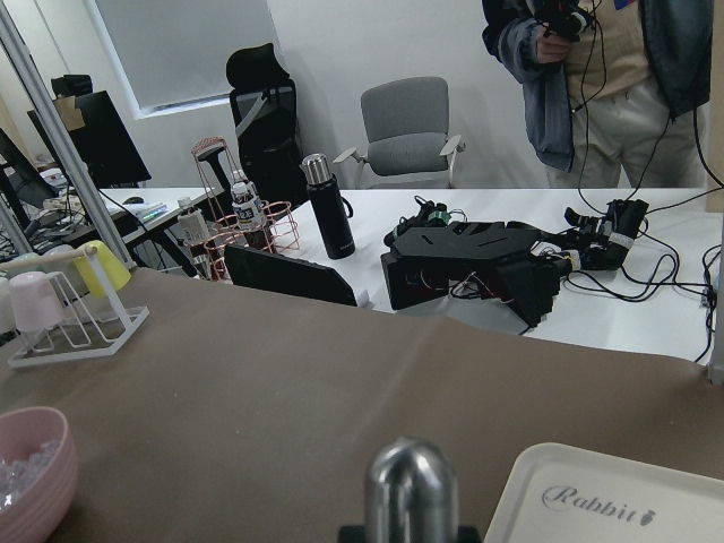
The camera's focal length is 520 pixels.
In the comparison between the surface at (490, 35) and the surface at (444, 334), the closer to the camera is the surface at (444, 334).
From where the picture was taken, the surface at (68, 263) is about 36 inches away.
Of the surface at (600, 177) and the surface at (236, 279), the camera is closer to the surface at (236, 279).
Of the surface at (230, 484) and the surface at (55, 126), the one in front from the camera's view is the surface at (230, 484).
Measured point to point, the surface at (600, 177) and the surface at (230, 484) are 52 inches apart.
